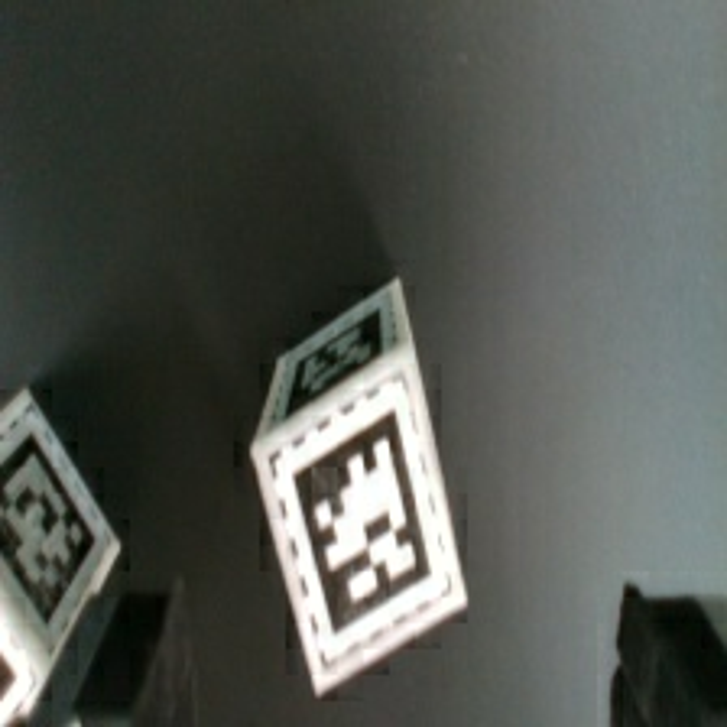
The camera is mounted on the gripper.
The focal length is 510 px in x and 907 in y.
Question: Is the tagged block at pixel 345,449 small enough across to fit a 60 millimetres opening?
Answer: Yes

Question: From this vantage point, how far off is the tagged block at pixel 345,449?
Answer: Approximately 3.6 inches.

